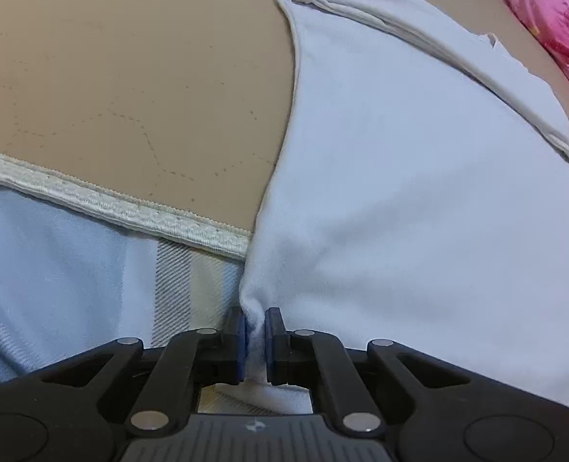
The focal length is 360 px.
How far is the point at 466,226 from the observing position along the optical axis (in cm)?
22.6

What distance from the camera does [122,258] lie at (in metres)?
0.145

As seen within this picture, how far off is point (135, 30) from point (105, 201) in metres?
0.143

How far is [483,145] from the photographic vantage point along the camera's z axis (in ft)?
0.913

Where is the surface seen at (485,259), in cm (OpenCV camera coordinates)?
(13.9, 2.0, 22.1)

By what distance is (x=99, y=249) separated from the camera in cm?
14.2

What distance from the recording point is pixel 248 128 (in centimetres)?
20.2

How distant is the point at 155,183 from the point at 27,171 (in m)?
0.066

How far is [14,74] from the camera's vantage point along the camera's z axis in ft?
0.528

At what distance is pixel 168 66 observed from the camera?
203 mm

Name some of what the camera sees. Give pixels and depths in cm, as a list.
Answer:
- tan quilted mat (99, 74): 18.2 cm
- white cotton garment (414, 206): 21.2 cm

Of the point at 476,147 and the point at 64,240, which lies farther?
the point at 476,147

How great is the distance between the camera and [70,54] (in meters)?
0.181

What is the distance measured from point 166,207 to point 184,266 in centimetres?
2.9

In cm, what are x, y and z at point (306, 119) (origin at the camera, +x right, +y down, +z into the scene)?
(1.4, -6.7, 20.9)

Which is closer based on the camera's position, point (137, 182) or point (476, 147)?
point (137, 182)

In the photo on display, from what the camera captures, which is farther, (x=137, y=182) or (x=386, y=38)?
(x=386, y=38)

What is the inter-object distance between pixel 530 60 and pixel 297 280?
0.871 metres
